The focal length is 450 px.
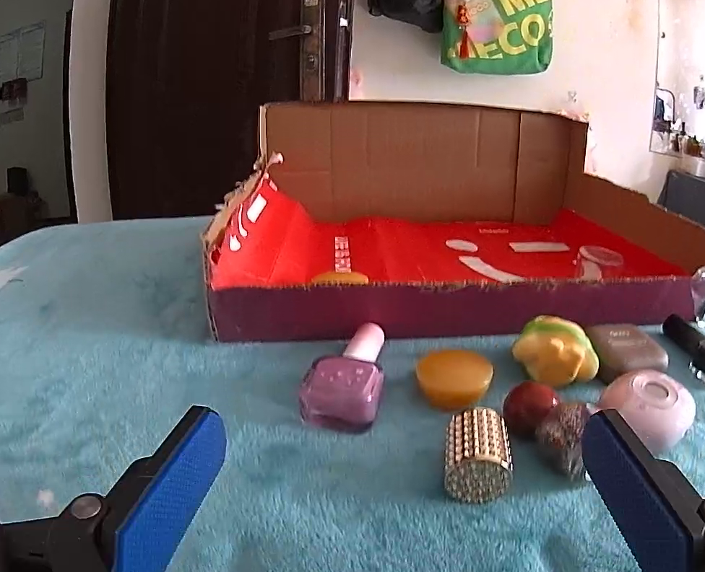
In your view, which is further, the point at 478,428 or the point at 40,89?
the point at 40,89

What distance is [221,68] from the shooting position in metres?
1.009

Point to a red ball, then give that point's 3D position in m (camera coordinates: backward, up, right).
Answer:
(532,404), at (-0.175, -0.051, 0.076)

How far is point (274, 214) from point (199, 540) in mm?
322

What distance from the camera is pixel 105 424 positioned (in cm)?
18.3

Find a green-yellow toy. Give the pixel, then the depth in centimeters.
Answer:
(553,350), 19.9 centimeters

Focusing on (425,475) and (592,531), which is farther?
(425,475)

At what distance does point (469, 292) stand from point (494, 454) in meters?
0.114

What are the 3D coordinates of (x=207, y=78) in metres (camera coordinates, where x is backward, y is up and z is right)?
(-1.033, 0.537, -0.389)

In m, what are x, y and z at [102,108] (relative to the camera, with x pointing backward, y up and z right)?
(-1.233, 0.581, -0.848)

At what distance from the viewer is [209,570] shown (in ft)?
0.394

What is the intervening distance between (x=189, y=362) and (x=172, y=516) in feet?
0.547

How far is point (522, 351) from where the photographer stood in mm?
214

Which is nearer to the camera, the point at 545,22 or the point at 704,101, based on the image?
the point at 545,22

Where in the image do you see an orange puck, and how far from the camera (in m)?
(453,379), 0.201 m

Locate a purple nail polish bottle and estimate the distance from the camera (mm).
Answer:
(344, 389), 191 mm

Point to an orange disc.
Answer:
(340, 278)

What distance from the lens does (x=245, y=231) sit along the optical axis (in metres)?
0.349

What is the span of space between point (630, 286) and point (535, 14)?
1.074 m

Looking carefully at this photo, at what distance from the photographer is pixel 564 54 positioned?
1.139 metres

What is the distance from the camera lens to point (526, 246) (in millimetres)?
434

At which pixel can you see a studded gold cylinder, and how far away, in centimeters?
(477, 454), 14.3 centimeters

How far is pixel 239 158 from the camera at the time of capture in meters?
1.093
